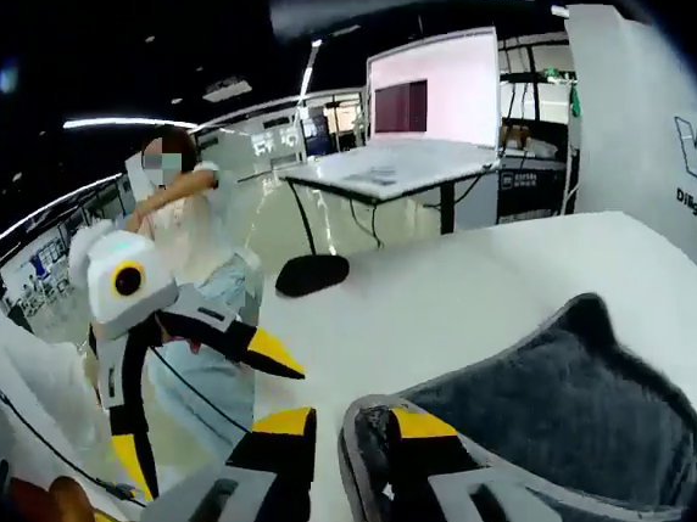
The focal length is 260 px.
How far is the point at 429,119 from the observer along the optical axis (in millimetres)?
418

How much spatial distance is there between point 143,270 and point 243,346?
0.094 metres

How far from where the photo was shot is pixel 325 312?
11.49 inches

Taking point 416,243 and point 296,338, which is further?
point 416,243

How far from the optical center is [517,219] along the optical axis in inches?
72.29

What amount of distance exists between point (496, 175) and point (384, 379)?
1.979m

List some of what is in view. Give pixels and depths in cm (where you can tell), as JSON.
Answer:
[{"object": "towel", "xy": [569, 402]}, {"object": "table", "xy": [447, 292], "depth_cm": 29.0}]

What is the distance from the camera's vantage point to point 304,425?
85 millimetres

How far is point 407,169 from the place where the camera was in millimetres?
316

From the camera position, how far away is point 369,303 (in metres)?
0.294

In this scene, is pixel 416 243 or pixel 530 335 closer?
pixel 530 335

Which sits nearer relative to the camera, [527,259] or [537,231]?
[527,259]

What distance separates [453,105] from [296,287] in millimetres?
401

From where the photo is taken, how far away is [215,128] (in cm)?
488.9

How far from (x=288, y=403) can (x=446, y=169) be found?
0.326 meters

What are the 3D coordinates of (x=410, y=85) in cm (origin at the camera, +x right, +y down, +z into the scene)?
(12.1, -36.2, 42.4)

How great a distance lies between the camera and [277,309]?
1.014ft

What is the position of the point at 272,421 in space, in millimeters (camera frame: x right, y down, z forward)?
(-32, 65, 87)
